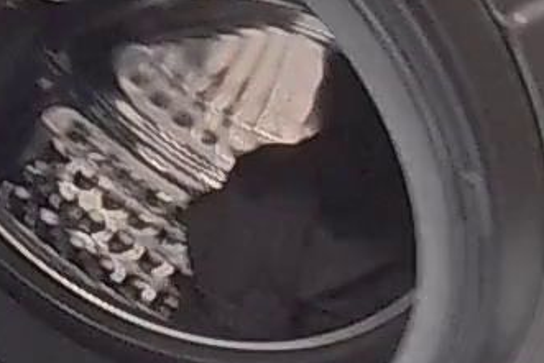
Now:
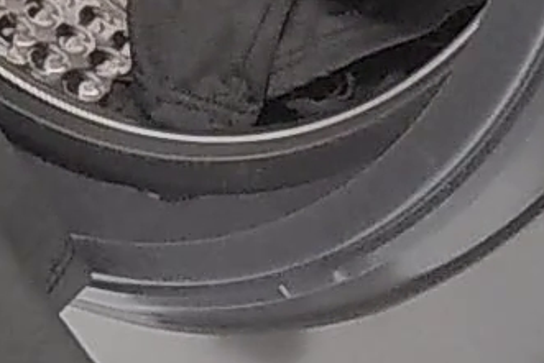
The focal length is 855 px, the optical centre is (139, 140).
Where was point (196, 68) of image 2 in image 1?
[242, 285]
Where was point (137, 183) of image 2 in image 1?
out of view
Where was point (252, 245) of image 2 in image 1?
out of view
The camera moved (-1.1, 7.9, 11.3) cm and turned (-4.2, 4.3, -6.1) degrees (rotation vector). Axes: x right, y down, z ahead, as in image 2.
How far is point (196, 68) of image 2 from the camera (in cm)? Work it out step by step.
In image 1: (242, 285)
Lens distortion: small
Corrected for the turn = (242, 285) rotated by (4.2, -4.3, 6.1) degrees = (164, 227)
Shift in y = 227 - 68 = 159 px
Pixels from centre = 227 - 140 = 87 px
Depth = (focal length * move down - pixels from centre * move ahead) / shift = (855 * 7.9 - 87 * 11.3) / 159 = (6754.5 - 983.1) / 159 = 5771.4 / 159 = 36.3 cm
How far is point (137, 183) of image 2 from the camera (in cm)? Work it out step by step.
In image 1: out of view, so can't triangulate
Depth by eye ~ 33.4 cm
